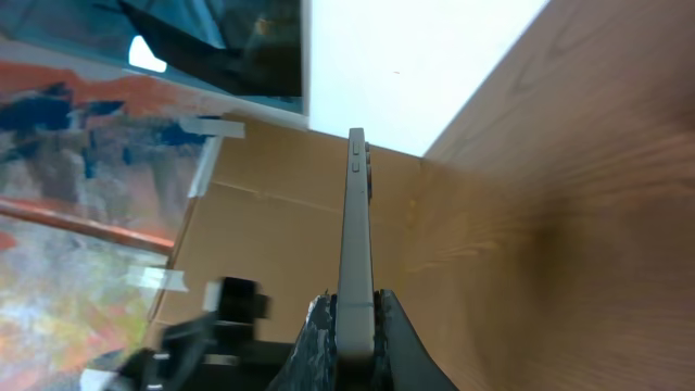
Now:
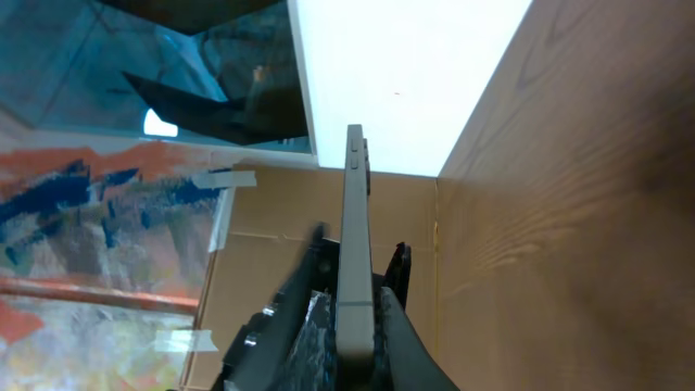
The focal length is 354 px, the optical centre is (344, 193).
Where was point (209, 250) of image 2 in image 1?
[189, 195]
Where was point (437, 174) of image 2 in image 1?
[422, 154]
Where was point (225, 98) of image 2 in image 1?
[223, 44]
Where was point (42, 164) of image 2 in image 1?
[20, 80]
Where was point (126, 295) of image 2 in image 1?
[102, 227]
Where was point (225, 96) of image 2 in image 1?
[223, 42]
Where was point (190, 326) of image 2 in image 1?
[163, 265]
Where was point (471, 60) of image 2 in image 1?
[475, 53]
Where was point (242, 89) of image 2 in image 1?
[241, 38]
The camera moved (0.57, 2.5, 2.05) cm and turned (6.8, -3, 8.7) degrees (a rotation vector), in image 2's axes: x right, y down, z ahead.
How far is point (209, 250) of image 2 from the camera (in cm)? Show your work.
Match in image 1: (189, 195)
Lens distortion: small
With the camera's turn undone = (189, 195) rotated by (-6.8, 3, -8.7) degrees = (214, 259)
Shift in y = 259 - 250 = 9 px, too small to triangulate
Estimated depth ≈ 91.9 cm
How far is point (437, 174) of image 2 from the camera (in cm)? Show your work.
Match in image 1: (422, 154)
Lens distortion: small
With the camera's turn undone = (422, 154) rotated by (-6.8, 3, -8.7) degrees = (437, 183)
Shift in y = 183 - 174 = 9 px, too small to triangulate
Estimated depth ≈ 98.9 cm
